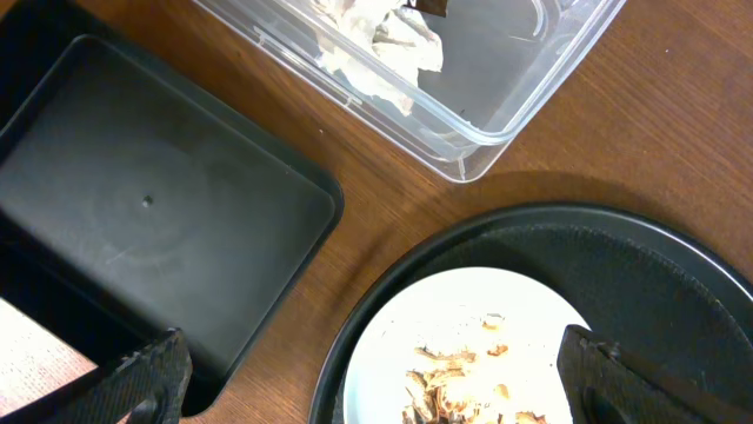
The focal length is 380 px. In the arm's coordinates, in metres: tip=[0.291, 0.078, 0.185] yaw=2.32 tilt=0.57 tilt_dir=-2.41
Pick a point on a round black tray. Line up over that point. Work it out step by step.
Round black tray: at (660, 296)
Where the gripper would land: (373, 288)
Error right in the picture ≈ 0.218 m
Error up in the picture ≈ -0.006 m
Picture right, in the arm's axes = (cos(yaw), sin(yaw)) = (cos(2.32), sin(2.32)) = (-0.681, 0.732)
Picture up, in the arm's axes = (-sin(yaw), cos(yaw)) = (-0.732, -0.681)
Move = error right × picture right + error up × picture up = 0.218 × (-0.681, 0.732) + (-0.006) × (-0.732, -0.681) = (-0.144, 0.164) m
Target = tip + move = (0.291, 0.078) + (-0.144, 0.164) = (0.147, 0.242) m
Length of the move = √((-0.144)² + 0.164²) = 0.218 m
Lined up before moving (within 0.02 m)? 0.218 ≥ 0.02, so no
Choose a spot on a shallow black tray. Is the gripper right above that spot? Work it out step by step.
Shallow black tray: at (171, 216)
Where the gripper would land: (373, 288)
Error right in the picture ≈ -0.154 m
Error up in the picture ≈ 0.052 m
Picture right, in the arm's axes = (cos(yaw), sin(yaw)) = (cos(2.32), sin(2.32)) = (-0.681, 0.732)
Picture up, in the arm's axes = (-sin(yaw), cos(yaw)) = (-0.732, -0.681)
Move = error right × picture right + error up × picture up = -0.154 × (-0.681, 0.732) + 0.052 × (-0.732, -0.681) = (0.067, -0.148) m
Target = tip + move = (0.291, 0.078) + (0.067, -0.148) = (0.358, -0.070) m
Length of the move = √(0.067² + (-0.148)²) = 0.162 m
Lined up (within 0.02 m)? 0.162 ≥ 0.02, so no
